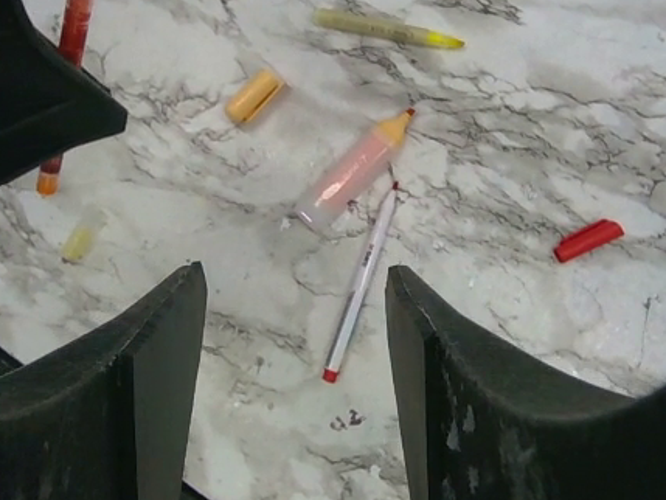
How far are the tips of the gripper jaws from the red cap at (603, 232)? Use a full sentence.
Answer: The distance separating the red cap at (603, 232) from the fingertips is 11.5 in.
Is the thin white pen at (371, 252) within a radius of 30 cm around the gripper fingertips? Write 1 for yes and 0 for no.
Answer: 1
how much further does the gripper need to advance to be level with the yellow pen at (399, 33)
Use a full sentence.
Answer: The along-axis distance from the fingertips to the yellow pen at (399, 33) works out to 10.8 in.
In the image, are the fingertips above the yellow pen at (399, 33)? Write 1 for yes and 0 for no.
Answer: 0.
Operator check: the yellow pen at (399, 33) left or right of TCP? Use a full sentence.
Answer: The side of the gripper that the yellow pen at (399, 33) is on is the right.
